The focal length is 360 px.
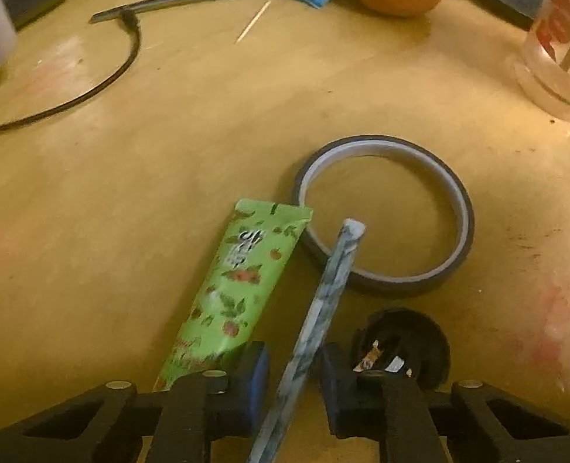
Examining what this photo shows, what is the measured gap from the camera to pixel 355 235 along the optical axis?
0.142 metres

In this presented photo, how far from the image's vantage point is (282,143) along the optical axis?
6.97 inches

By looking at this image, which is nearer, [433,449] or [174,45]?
[433,449]

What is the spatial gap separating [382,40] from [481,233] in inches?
5.42

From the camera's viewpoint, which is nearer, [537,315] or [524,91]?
[537,315]

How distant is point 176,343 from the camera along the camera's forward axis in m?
0.130

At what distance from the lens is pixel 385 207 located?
165 mm

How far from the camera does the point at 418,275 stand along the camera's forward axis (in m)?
0.145

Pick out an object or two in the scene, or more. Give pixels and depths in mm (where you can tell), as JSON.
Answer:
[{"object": "thin grey-blue marbled stick packet", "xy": [329, 285]}, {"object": "green sachet", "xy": [241, 297], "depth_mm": 130}, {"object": "tape ring", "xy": [388, 239]}, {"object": "black round plug", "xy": [408, 344], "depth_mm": 131}, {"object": "black cable", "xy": [44, 116]}, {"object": "round wooden table", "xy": [124, 192], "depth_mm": 161}]

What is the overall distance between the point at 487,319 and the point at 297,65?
6.35 inches

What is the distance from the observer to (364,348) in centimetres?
13.2

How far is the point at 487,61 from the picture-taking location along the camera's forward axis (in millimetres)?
219

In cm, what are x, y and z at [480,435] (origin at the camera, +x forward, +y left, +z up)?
(6.7, -4.2, -4.4)

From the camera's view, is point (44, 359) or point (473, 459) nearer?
point (473, 459)

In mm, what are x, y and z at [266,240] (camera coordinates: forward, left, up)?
(140, 7, -3)

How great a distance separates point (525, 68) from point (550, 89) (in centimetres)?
2.5

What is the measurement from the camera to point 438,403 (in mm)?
85

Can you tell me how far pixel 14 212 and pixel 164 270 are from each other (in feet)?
0.281
